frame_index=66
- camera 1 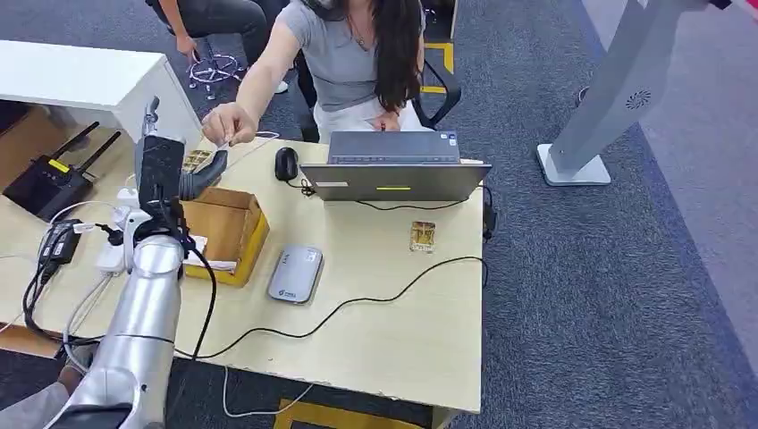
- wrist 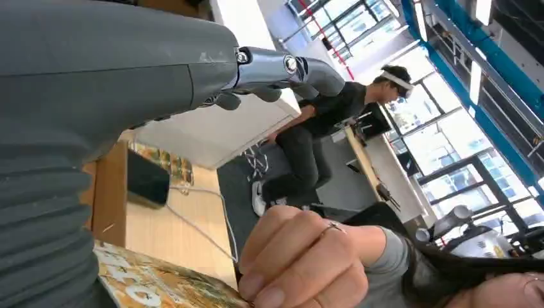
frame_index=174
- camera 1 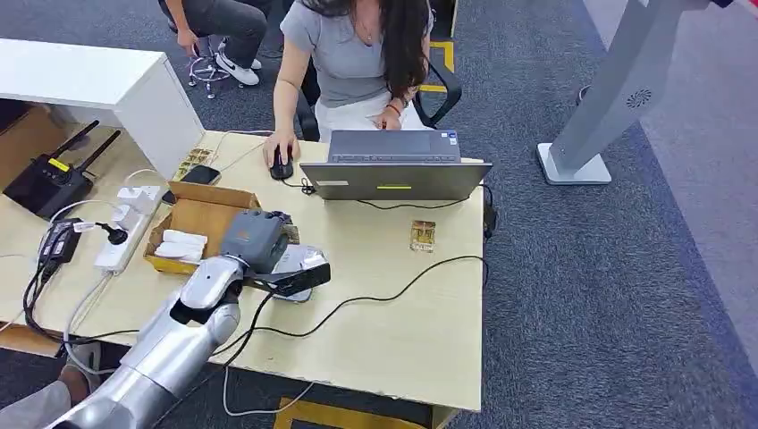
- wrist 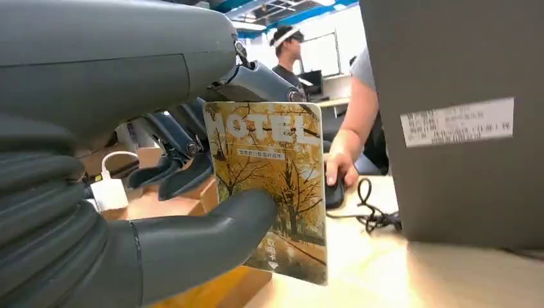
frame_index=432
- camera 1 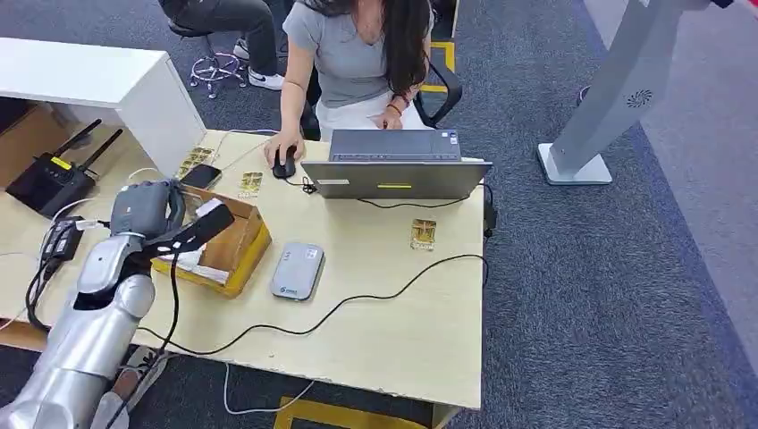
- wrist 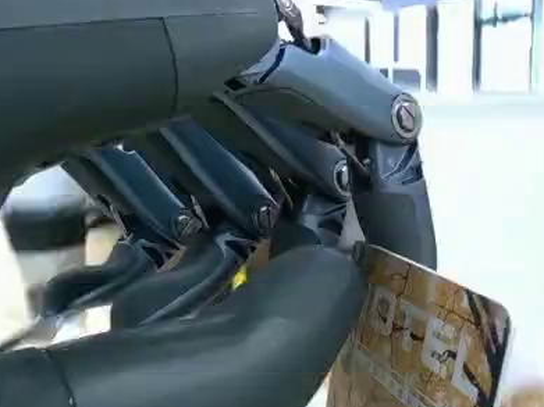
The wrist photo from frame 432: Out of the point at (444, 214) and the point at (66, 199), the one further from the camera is the point at (66, 199).
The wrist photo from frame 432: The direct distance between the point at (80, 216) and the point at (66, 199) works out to 25 mm.
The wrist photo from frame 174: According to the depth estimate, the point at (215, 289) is 238 mm from the camera.
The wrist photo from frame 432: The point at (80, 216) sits 716 mm from the camera.
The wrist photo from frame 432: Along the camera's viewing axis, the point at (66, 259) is 724 mm out.
